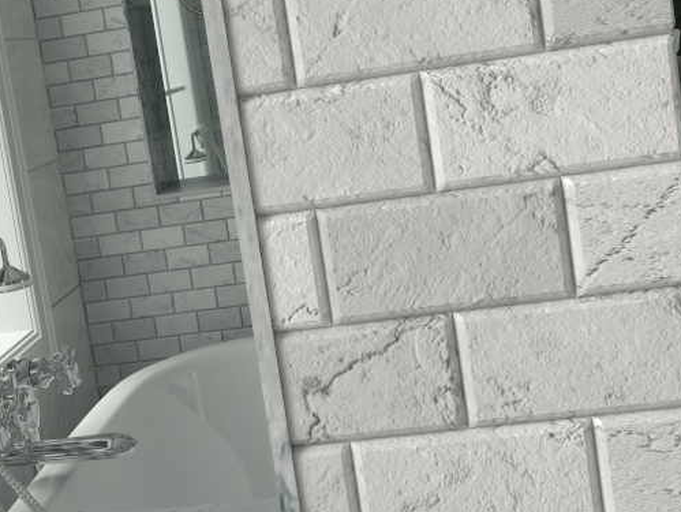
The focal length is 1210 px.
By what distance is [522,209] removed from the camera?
2.17 ft

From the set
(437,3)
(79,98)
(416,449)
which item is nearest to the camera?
(437,3)

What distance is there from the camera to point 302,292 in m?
0.68

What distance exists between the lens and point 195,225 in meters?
0.86

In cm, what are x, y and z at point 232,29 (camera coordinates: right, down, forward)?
(-6, -12, 65)

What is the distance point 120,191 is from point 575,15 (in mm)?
363

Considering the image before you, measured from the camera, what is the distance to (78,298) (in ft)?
2.87

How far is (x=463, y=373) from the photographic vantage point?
2.24 feet

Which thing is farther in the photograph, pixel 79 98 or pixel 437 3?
pixel 79 98

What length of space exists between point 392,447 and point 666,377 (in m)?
0.15

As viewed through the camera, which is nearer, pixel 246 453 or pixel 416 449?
pixel 416 449

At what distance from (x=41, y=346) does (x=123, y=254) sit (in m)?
0.09

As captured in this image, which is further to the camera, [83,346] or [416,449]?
[83,346]

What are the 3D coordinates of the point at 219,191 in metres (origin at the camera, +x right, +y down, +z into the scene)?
(-0.09, -0.05, 0.85)

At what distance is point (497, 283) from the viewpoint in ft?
2.19

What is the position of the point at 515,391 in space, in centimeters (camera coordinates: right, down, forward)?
(9, 7, 68)

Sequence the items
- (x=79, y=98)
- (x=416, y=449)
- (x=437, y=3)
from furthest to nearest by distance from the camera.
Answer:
(x=79, y=98) → (x=416, y=449) → (x=437, y=3)

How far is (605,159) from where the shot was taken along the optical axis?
0.65m

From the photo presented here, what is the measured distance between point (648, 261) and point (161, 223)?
13.9 inches

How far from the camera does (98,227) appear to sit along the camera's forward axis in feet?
2.83

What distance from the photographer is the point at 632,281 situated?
0.67 m

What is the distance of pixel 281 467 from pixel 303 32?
0.24m

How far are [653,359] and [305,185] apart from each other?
8.2 inches
